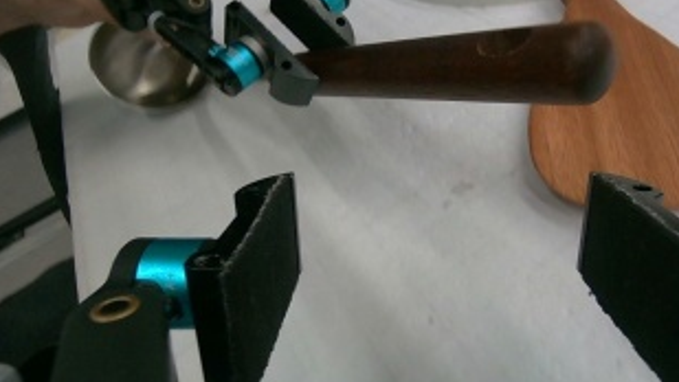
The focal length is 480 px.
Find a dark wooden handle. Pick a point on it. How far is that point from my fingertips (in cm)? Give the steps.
Where the fingertips would meet: at (428, 223), depth ≈ 11.2 cm
Dark wooden handle: at (543, 64), depth ≈ 10.6 cm
Ahead = object depth − fingertip depth = 10.6 − 11.2 = -0.6 cm
Right of the fingertips ≈ 2.5 cm
Down from the fingertips ≈ -3.6 cm
Distance = √(ahead² + right² + down²) = √((-0.6)² + 2.5² + (-3.6)²) = 4.4 cm
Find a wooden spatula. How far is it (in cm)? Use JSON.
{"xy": [664, 132], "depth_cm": 17.3}
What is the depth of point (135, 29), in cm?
16.6
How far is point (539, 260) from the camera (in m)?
0.16
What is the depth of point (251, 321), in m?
0.08
